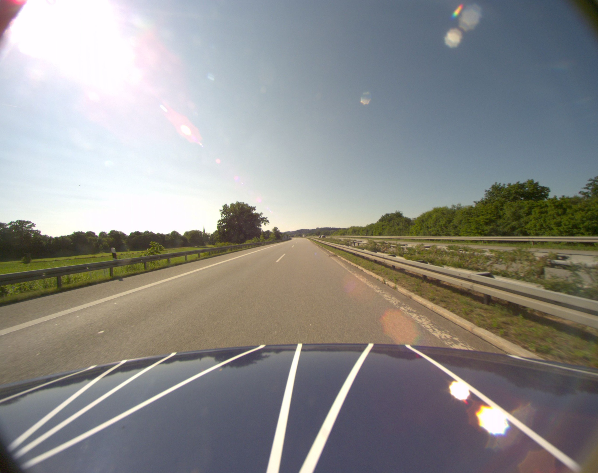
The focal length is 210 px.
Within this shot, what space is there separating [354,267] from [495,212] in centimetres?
1996

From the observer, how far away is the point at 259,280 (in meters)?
8.24

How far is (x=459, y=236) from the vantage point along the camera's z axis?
24753 mm

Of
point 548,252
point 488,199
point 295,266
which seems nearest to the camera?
point 295,266

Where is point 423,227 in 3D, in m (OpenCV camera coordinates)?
(19.14, -1.75, 32.46)

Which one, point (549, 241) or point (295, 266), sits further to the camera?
point (549, 241)

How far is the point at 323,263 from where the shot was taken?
40.1 ft

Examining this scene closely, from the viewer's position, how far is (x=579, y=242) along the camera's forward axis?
1221 cm

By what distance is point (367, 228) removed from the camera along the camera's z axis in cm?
6326

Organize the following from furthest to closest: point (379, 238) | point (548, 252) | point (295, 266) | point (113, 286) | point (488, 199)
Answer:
point (379, 238)
point (488, 199)
point (548, 252)
point (295, 266)
point (113, 286)

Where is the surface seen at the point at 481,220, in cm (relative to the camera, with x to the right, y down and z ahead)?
(1815, -181, 2100)

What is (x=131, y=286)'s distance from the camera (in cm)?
771

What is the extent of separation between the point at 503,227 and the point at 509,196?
56.4 feet

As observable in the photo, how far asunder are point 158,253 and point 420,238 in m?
33.0

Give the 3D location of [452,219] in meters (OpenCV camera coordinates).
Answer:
(19.64, -2.55, 27.11)

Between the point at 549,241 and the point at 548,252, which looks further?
the point at 549,241

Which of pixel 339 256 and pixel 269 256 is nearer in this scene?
pixel 339 256

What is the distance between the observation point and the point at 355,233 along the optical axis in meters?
77.3

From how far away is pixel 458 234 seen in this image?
2594cm

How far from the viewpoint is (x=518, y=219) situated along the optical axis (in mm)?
18443

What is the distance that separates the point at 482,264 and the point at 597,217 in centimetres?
1760

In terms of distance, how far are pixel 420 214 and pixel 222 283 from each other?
113ft

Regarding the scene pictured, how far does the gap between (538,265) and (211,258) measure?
58.1 feet
